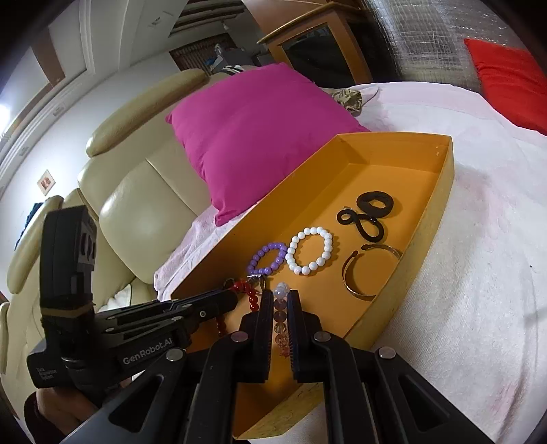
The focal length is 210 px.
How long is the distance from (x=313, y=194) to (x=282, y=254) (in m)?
0.120

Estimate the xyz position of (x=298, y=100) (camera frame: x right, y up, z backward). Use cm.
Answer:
(4.7, 30.3, -37.9)

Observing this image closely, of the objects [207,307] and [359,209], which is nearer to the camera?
[207,307]

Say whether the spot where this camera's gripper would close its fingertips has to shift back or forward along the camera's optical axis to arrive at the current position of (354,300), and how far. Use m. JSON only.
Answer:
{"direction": "forward", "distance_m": 0.052}

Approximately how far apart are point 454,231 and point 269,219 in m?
0.239

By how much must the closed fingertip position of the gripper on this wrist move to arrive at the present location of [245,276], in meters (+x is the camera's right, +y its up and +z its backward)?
(-0.044, -0.014, -0.157)

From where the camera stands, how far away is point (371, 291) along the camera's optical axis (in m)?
0.178

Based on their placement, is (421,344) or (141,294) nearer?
(421,344)

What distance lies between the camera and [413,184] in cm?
23.6

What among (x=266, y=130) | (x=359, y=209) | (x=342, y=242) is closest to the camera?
(x=342, y=242)

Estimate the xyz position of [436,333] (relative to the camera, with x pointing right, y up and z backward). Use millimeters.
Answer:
(128, -75, -120)

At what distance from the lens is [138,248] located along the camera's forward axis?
1.480 feet

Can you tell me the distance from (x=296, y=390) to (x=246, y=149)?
1.237ft

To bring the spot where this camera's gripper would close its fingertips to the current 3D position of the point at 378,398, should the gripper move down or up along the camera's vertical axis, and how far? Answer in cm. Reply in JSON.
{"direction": "down", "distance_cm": 1.8}

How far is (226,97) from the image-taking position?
1.243 feet

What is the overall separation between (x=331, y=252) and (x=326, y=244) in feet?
0.034

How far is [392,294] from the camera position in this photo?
0.430ft

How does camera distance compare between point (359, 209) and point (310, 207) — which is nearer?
point (359, 209)

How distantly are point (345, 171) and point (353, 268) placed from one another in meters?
0.206

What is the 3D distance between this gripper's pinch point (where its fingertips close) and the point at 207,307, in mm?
65

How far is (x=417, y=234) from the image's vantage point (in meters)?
0.132

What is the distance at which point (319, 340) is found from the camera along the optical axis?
0.077 m

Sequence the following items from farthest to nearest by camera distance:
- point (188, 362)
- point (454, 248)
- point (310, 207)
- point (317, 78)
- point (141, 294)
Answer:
1. point (317, 78)
2. point (141, 294)
3. point (310, 207)
4. point (454, 248)
5. point (188, 362)

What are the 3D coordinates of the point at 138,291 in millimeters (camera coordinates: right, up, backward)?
(-398, -147, -497)

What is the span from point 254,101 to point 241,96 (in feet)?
0.122

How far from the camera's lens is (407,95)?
36.9 cm

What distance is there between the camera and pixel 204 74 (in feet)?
1.927
